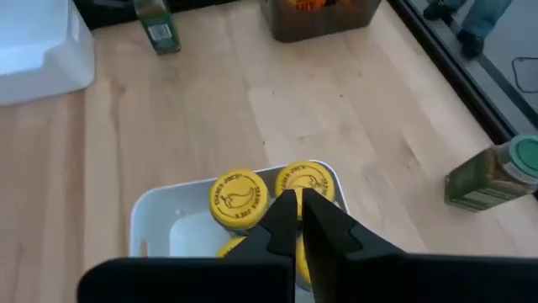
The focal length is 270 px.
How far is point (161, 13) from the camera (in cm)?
38.2
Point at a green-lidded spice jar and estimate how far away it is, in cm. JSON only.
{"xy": [496, 178], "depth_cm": 25.9}
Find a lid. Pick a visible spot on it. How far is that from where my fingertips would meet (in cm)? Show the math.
Where the fingertips would meet: pixel (297, 200), depth ≈ 10.9 cm
Lid: pixel (238, 193), depth ≈ 22.3 cm
Ahead = object depth - fingertip depth = 22.3 - 10.9 = 11.4 cm
Right of the fingertips ≈ -3.7 cm
Down from the fingertips ≈ 1.3 cm
Straight-line distance = sqrt(ahead^2 + right^2 + down^2) = sqrt(11.4^2 + (-3.7)^2 + 1.3^2) = 12.1 cm
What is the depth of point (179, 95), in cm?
40.7
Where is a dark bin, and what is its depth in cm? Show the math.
Pixel: (296, 24)
Edge pixels: (267, 21), (370, 21)
Size in the image = 370 - 267 = 103 px
Physical size ≈ 17.4 cm
Distance = focal length * physical size / size in the image = 270 * 17.4 / 103 = 45.6 cm
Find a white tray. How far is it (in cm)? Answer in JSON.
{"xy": [174, 226], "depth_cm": 31.7}
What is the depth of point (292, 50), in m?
0.45
